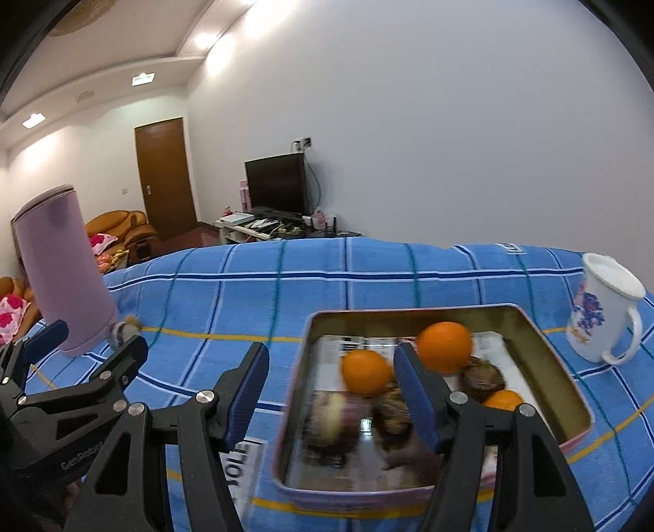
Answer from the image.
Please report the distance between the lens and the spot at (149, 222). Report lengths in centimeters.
about 330.4 cm
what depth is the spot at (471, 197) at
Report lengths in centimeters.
about 101.7 cm
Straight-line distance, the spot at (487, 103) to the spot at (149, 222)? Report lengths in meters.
about 4.502 m
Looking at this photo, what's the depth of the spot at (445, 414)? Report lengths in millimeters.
about 68 mm
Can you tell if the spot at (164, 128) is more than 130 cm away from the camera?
yes
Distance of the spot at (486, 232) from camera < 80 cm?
no
